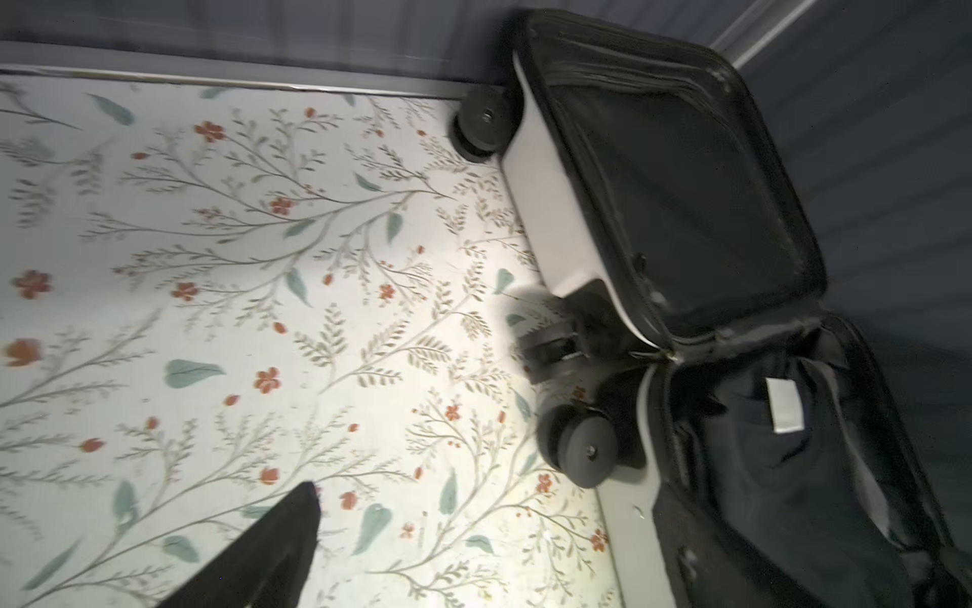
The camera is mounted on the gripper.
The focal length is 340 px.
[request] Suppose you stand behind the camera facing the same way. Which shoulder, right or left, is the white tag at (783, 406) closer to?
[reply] Right.
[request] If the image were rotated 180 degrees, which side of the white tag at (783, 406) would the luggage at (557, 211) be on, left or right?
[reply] Right.
